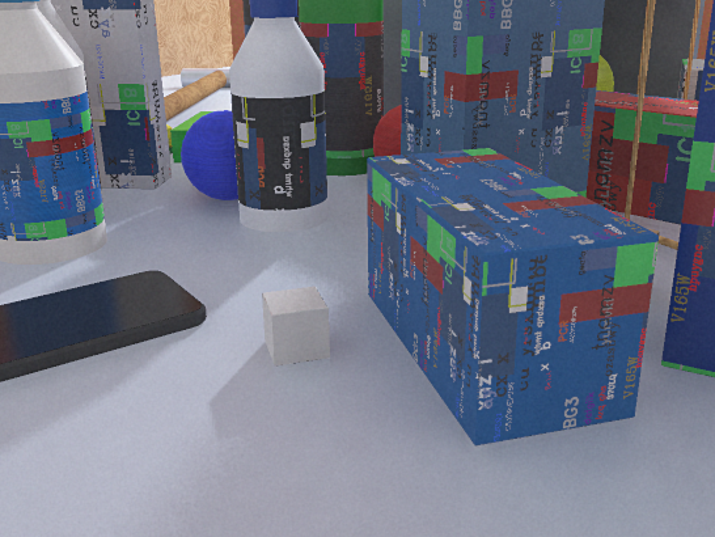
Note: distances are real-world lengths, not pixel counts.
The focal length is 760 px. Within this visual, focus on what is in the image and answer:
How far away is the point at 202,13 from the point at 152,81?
73.3 cm

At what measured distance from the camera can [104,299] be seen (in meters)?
0.388

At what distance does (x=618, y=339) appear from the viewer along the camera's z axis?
280 mm

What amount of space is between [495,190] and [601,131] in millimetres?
243

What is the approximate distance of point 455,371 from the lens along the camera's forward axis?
0.956 ft

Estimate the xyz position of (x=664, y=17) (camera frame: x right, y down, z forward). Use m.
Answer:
(0.321, -0.262, 0.788)

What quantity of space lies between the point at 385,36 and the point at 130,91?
0.253 metres

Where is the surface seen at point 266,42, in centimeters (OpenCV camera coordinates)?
(-5.7, -14.1, 47.2)

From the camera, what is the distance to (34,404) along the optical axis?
0.312 m

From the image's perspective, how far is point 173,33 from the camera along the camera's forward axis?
1222mm

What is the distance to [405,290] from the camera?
1.122ft

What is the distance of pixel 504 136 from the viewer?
0.431m

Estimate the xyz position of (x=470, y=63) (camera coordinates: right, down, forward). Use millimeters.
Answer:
(60, -109, 404)

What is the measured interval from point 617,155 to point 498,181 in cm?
22.7

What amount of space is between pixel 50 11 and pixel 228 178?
0.158m

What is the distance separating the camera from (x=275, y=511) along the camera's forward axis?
250mm

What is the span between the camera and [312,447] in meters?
0.282
